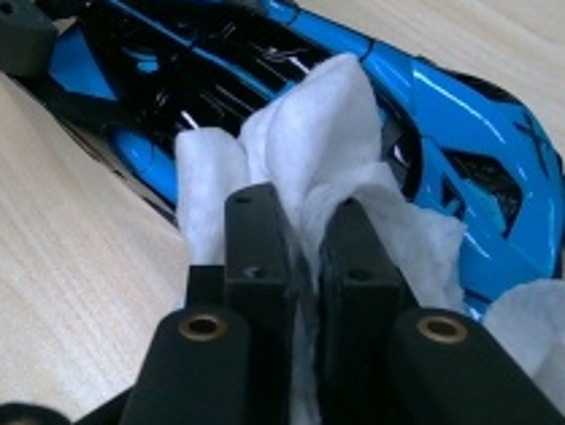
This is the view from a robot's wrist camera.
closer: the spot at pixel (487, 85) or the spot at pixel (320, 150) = spot at pixel (320, 150)
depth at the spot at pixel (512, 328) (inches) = 3.8
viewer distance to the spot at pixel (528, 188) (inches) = 4.9
